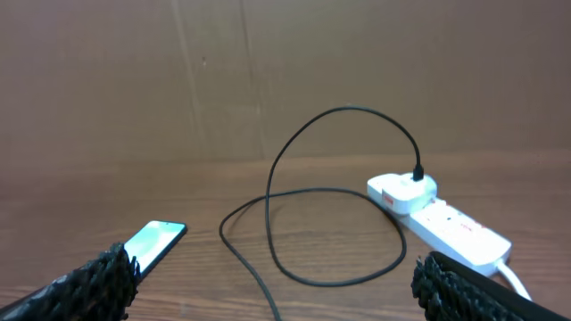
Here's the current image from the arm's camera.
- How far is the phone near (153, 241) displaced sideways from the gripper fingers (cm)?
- I'd say 19.3 cm left.
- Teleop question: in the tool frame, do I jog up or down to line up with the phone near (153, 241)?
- Go down.
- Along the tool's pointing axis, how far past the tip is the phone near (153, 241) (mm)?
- It's 264 mm.
